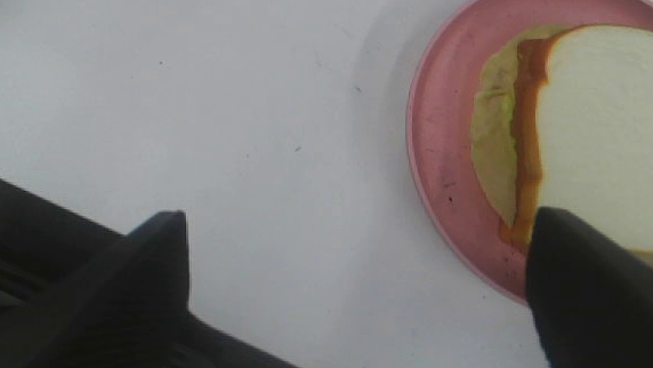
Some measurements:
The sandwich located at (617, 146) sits 0.242m from the gripper's fingertips.
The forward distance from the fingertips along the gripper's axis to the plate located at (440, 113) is 0.230m.
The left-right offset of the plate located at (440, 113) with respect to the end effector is 0.056m right.
